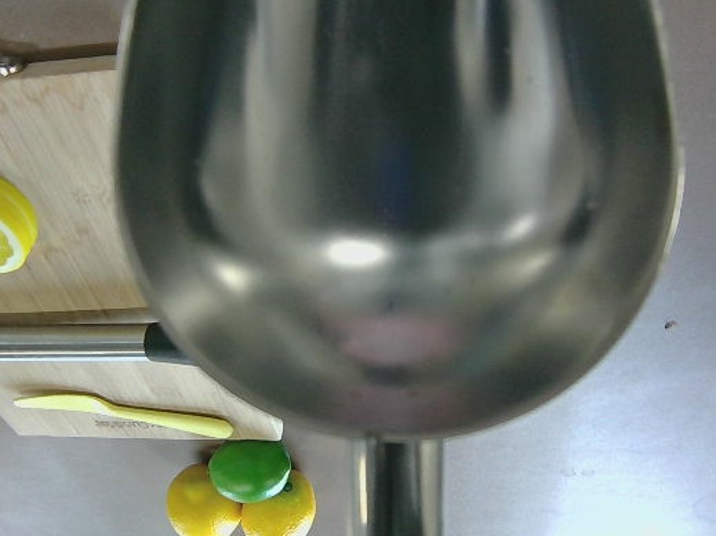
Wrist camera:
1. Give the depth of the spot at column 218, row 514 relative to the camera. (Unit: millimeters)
549 millimeters.
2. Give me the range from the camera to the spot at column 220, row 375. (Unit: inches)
5.1 inches.
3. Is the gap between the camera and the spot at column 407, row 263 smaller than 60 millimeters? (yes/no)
No.
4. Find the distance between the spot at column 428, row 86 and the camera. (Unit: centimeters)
14.3 centimeters.
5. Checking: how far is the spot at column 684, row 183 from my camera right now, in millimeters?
330 millimeters.
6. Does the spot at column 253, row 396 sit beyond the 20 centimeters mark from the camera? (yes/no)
No.
